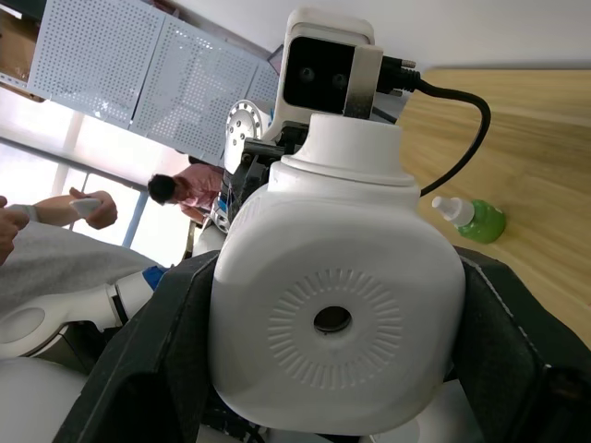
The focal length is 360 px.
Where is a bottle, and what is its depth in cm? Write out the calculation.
Pixel: (478, 221)
Edge pixels: (434, 198), (501, 232)
Apparent size = √((501 − 434)² + (232 − 198)²) = 75 px
Physical size ≈ 7.7 cm
Depth = focal length × physical size ÷ apparent size = 360 × 7.7 ÷ 75 = 37.0 cm
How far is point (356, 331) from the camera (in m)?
0.08
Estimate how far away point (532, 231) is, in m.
0.33
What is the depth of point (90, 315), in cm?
31.2
